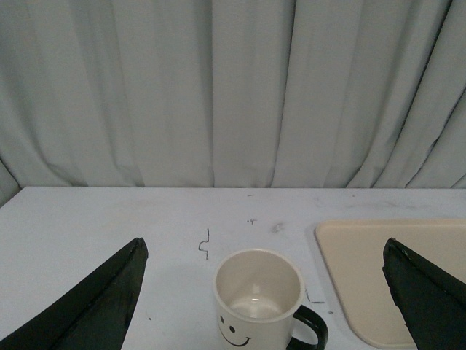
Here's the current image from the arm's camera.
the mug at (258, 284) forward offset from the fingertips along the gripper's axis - 17.4 centimetres
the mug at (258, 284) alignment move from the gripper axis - right: 2.4 centimetres and down: 22.8 centimetres
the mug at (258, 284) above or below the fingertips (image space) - below
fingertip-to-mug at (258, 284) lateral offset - right: 2.4 centimetres
